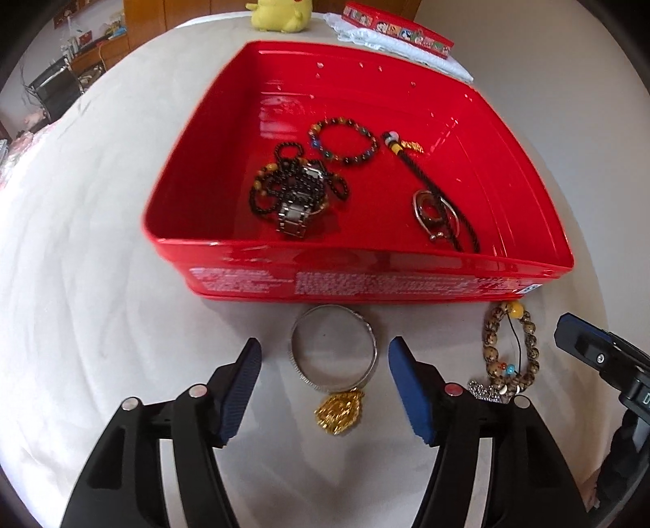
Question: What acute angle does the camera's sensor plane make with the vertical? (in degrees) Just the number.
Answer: 64

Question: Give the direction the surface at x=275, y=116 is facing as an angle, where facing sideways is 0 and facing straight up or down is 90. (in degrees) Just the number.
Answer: 89

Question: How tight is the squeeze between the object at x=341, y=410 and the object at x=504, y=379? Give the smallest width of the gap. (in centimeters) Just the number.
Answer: 8.2

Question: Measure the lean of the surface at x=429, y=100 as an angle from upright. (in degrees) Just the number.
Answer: 3

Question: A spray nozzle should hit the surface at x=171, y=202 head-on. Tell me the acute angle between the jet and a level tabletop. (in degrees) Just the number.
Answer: 3

